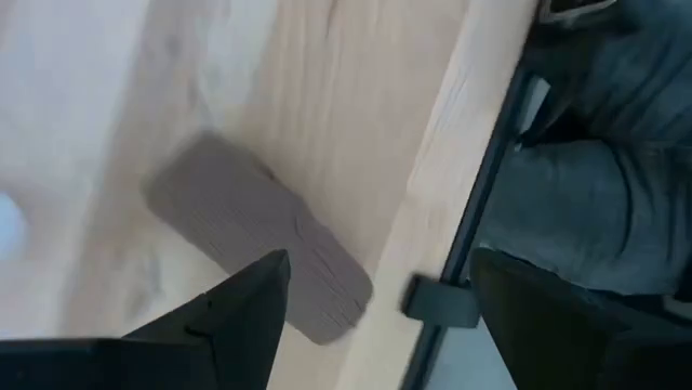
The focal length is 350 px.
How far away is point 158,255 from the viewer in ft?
0.54

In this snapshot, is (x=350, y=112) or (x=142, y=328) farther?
(x=350, y=112)

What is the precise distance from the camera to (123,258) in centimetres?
16.0

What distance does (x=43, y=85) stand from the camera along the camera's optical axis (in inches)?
5.50

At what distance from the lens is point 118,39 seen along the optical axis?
0.15 metres

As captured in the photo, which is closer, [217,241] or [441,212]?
[217,241]

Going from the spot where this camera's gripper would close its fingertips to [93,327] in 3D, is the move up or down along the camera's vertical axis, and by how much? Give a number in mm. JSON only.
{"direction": "down", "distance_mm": 40}

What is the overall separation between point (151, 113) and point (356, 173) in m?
0.10

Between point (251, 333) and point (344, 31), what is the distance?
15.6cm

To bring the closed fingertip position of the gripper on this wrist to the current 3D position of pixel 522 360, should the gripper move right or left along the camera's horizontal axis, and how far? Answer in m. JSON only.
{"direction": "right", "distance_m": 0.030}

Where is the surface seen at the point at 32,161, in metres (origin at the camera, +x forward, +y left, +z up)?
(0.142, 0.130, 0.015)

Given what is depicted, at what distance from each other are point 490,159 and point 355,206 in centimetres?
9.7

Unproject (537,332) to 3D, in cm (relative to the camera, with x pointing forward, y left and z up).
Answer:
(7.5, -4.1, -2.9)

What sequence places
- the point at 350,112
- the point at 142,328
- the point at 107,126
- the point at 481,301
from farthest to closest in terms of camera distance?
the point at 350,112 → the point at 107,126 → the point at 481,301 → the point at 142,328

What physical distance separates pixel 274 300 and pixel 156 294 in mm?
109

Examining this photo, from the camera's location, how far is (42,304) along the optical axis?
152 mm

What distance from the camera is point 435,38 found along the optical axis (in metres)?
0.20

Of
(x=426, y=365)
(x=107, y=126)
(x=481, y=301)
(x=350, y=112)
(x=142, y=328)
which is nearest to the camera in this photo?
(x=142, y=328)

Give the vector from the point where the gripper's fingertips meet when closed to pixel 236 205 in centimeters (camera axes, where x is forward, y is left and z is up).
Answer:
(5.1, 6.2, 1.6)

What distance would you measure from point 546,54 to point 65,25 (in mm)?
246

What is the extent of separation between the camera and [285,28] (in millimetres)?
169

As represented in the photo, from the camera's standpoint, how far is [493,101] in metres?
0.22

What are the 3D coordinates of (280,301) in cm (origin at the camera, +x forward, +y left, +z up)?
(9.4, 1.8, -2.8)

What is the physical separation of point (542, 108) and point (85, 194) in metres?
0.25

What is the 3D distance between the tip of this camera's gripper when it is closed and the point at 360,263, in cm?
9.7

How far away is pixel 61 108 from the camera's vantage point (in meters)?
0.14

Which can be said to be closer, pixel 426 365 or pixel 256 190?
pixel 256 190
